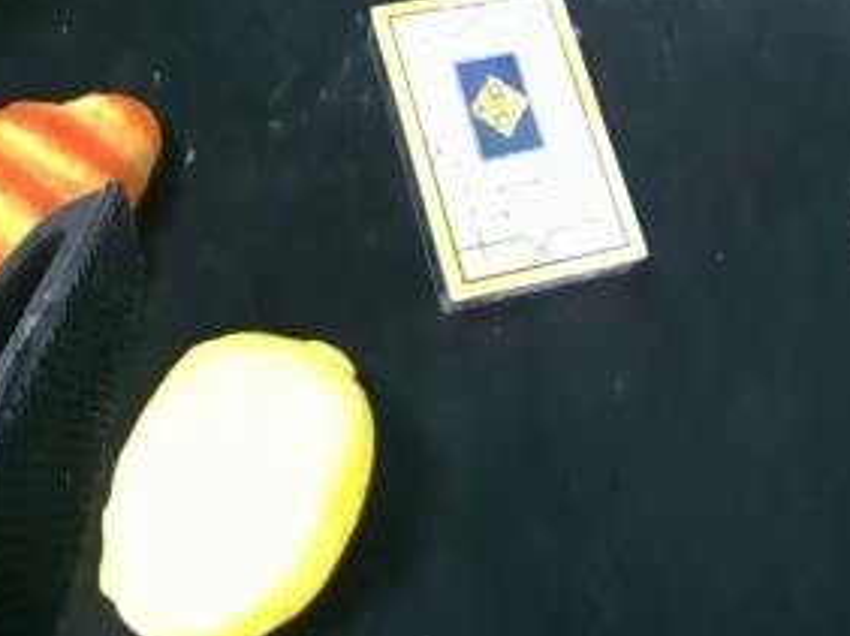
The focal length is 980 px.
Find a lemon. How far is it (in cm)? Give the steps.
Position in the image: (239, 489)
Edge pixels: (129, 438), (345, 546)
Span in pixels = √((345 − 129)² + (546 − 438)²) = 241 px
Physical span ≈ 5.6 cm
Depth = focal length × physical span / span in pixels = 980 × 5.6 / 241 = 22.8 cm
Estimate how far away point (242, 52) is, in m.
0.313
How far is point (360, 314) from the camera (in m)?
0.291
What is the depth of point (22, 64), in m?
0.302
